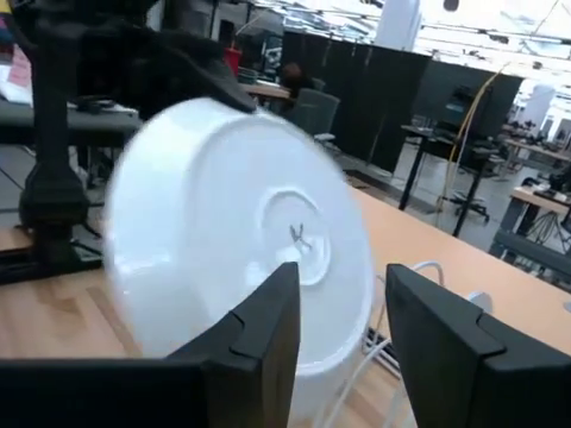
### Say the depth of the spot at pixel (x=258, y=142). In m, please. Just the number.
0.245

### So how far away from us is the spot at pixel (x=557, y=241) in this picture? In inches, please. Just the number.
101.1

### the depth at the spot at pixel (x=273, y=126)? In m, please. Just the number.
0.258

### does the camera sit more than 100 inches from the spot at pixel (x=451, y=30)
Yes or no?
yes

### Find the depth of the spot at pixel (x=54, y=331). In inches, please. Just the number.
21.0

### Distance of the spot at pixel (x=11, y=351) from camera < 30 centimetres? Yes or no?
no

